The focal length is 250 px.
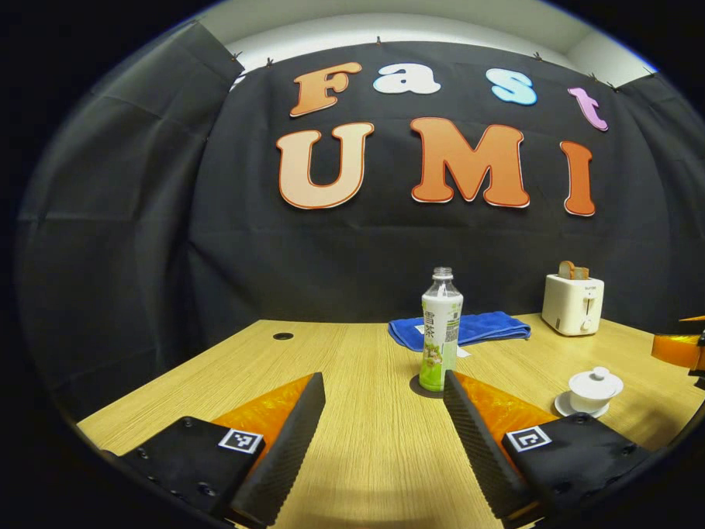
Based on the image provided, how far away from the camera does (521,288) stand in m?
0.650

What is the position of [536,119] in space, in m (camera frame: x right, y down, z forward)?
(0.668, -0.647, 0.590)

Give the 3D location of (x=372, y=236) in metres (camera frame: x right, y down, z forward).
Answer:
(0.058, -0.095, 0.726)

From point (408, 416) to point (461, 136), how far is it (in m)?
0.841

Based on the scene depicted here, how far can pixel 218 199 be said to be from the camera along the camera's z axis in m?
0.800

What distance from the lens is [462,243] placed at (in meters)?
0.676

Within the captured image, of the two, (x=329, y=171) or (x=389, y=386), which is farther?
(x=329, y=171)

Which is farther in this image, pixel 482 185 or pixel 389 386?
pixel 482 185

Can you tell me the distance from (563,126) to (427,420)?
3.969 ft

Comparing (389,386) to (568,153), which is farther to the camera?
(568,153)

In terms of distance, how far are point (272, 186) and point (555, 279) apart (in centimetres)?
96.3

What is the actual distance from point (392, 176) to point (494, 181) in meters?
0.319

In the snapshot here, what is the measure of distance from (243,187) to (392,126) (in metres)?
0.556

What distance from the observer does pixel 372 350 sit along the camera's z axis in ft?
1.856

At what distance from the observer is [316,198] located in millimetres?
745

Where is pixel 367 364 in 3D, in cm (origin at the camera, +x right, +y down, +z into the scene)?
(2.7, 24.5, 49.8)

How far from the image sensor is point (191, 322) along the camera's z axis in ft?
2.684

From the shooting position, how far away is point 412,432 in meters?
0.256

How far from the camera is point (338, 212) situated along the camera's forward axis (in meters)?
0.743

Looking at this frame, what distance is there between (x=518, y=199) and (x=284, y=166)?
0.772 metres

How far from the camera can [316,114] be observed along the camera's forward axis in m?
0.728
